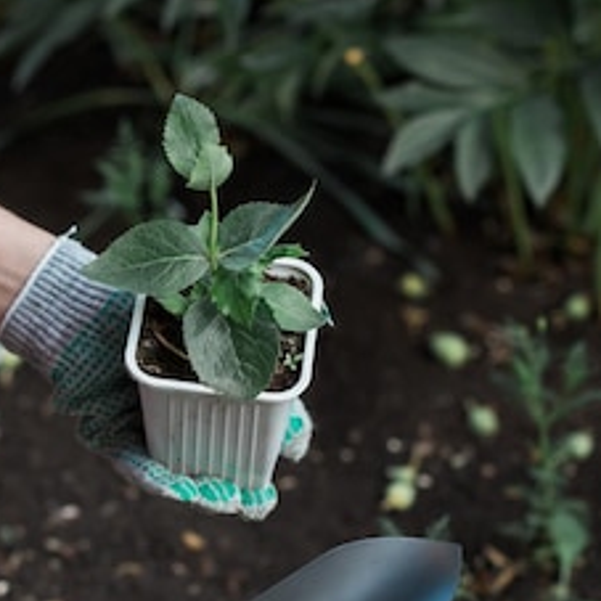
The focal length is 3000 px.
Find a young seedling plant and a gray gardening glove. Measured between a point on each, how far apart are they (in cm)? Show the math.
Young seedling plant: pixel (215, 266), depth ≈ 136.0 cm
Gray gardening glove: pixel (104, 382), depth ≈ 146.6 cm
Difference across the image ≈ 6.8 cm
Depth difference = 146.6 - 136.0 = 10.6 cm
Distance = √(difference across the image² + depth difference²) = √(6.8² + 10.6²) = 12.6 cm
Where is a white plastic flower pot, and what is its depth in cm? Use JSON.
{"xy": [215, 416], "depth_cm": 140.0}
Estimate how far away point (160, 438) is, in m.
1.43
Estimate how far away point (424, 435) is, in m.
1.93
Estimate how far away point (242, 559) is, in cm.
185.9
